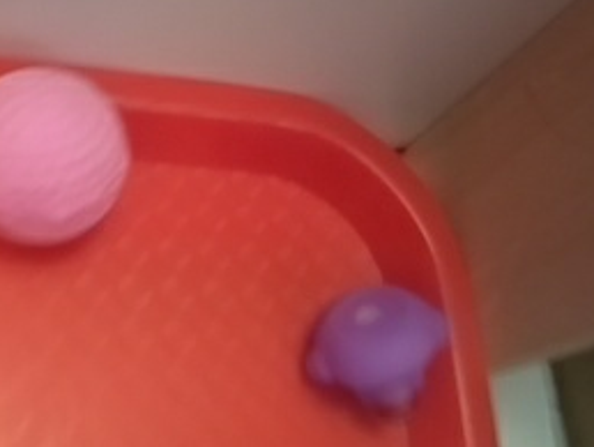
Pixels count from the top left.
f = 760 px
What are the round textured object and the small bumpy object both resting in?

They are both resting in a red tray.

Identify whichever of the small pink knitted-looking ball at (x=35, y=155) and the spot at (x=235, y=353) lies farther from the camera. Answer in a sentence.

The spot at (x=235, y=353) is the more distant one.

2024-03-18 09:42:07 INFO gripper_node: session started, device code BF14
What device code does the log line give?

The device code in the log line is BF14.

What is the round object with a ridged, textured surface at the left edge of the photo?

A ball

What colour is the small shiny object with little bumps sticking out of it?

Purple

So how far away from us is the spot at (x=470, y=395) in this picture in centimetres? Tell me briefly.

Somewhere near 20.6cm.

